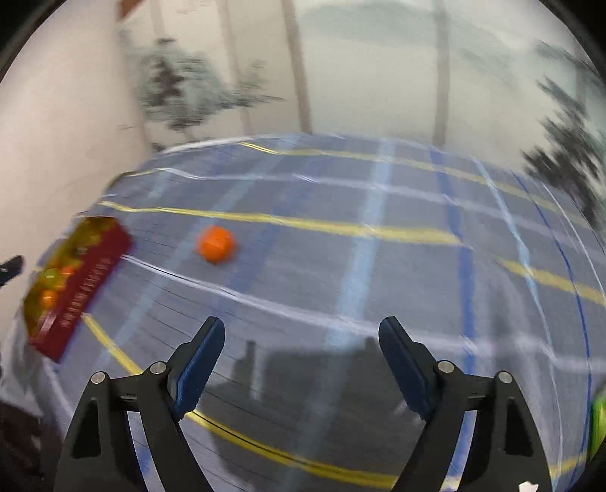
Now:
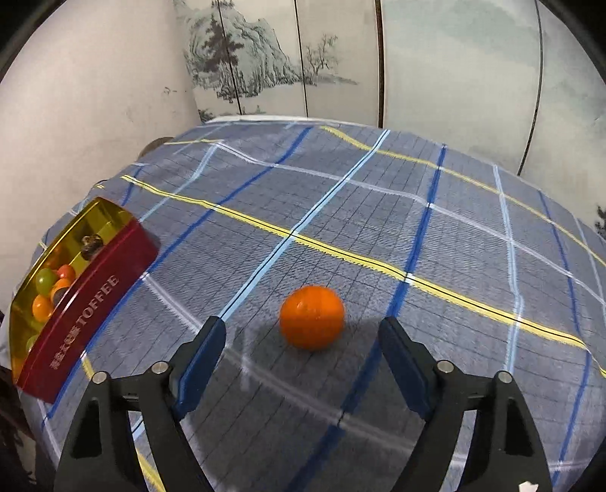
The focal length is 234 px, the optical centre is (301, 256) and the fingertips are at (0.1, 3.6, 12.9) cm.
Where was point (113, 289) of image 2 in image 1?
[102, 278]
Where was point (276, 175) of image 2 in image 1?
[212, 184]
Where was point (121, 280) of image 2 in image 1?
[108, 270]
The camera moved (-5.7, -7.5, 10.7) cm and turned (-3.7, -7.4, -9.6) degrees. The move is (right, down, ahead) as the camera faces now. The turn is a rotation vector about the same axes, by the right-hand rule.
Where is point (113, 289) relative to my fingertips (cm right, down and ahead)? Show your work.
Same point in image 1: (102, 278)
Lens distortion: too large to triangulate
Depth ≈ 16.3 cm
Right of the camera ≈ -17.5 cm
Down from the camera ≈ 3.1 cm
From the fingertips = (right, down, depth) − fingertips = (-17.5, 3.1, 16.3) − (0.1, 3.6, 12.9) = (-17.6, -0.5, 3.4) cm
If I closed now, would that point be between the fingertips? no
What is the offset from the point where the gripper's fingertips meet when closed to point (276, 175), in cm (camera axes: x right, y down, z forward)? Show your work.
Same point in image 1: (212, 184)
Lens distortion: too large to triangulate
Depth ≈ 28.2 cm
Right of the camera ≈ -3.2 cm
Down from the camera ≈ -10.4 cm
From the fingertips = (right, down, depth) − fingertips = (-3.2, -10.4, 28.2) − (0.1, 3.6, 12.9) = (-3.3, -14.0, 15.3) cm
If I closed now, would that point be between the fingertips? no
